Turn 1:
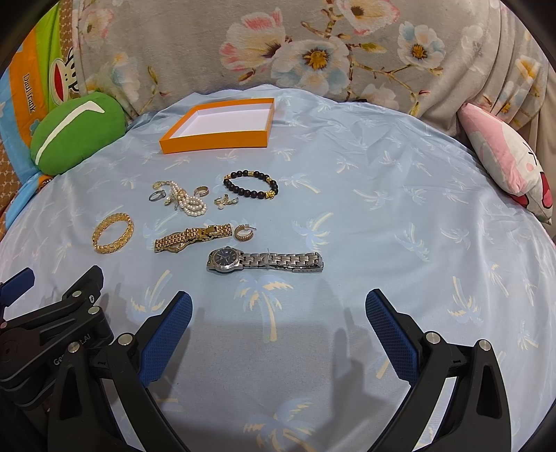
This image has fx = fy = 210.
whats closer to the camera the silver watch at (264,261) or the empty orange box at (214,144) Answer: The silver watch.
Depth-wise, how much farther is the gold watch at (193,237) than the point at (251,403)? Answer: 3.5 in.
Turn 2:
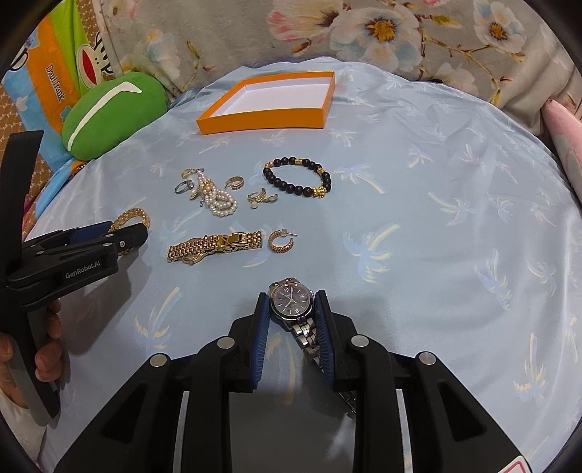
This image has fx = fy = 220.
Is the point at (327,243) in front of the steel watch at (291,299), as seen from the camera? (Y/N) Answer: N.
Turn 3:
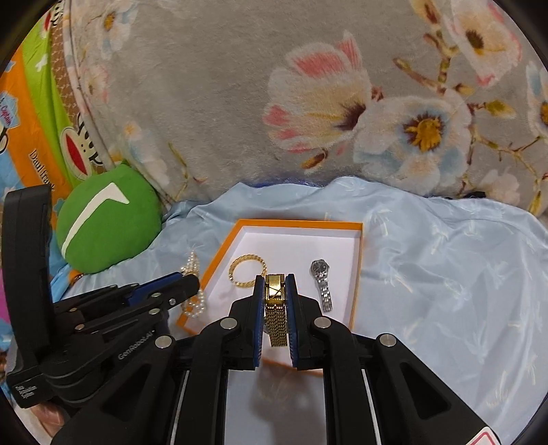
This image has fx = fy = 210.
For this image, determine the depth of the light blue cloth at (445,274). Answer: 8.4 in.
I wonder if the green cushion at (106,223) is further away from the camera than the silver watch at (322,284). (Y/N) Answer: Y.
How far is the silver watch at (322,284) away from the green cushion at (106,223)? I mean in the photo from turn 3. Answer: 20.3 in.
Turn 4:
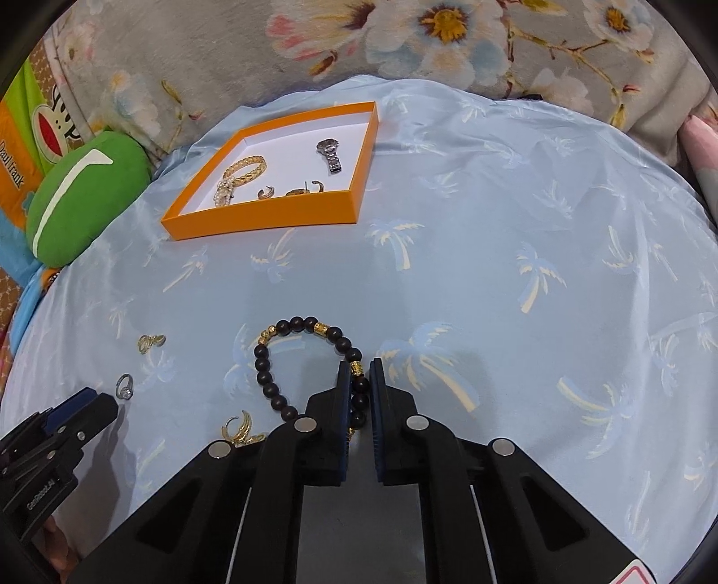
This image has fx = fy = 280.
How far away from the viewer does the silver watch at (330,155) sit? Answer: 10.3 in.
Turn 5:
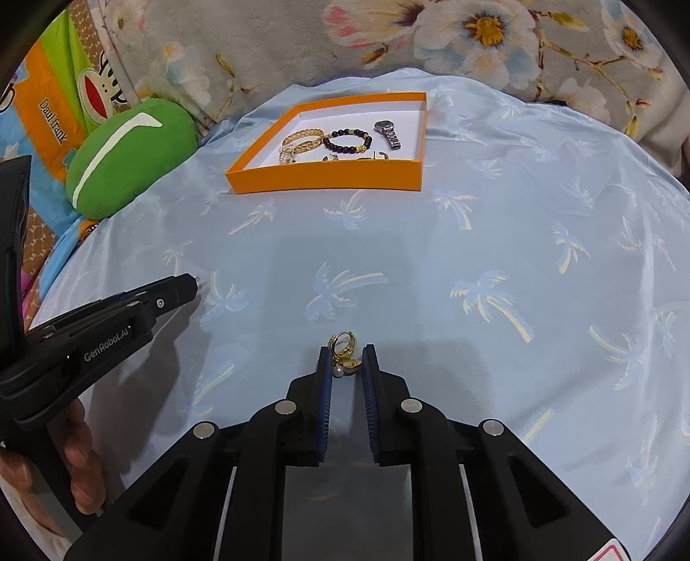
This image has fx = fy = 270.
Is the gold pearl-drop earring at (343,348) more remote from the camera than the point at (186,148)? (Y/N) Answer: N.
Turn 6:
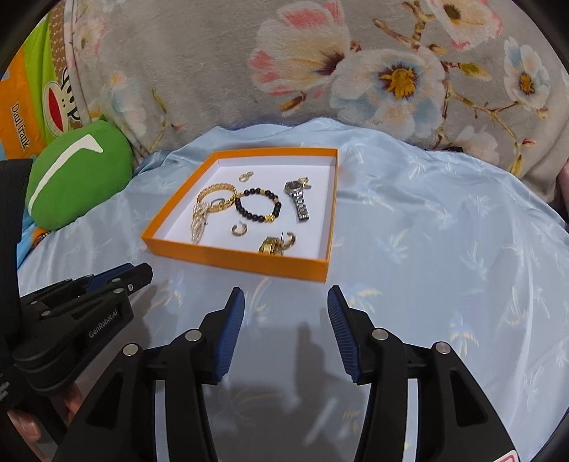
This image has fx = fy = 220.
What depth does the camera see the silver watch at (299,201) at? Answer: 10.2 in.
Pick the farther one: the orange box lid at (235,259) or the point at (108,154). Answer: The point at (108,154).
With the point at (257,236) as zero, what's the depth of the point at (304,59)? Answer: 1.4 in.
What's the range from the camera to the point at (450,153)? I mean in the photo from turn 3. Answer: 9.7 in.
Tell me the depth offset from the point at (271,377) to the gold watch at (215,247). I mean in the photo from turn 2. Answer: 2.0 in.
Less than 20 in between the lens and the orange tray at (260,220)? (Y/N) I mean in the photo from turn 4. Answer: Y.
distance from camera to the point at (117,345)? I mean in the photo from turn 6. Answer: 5.5 in.
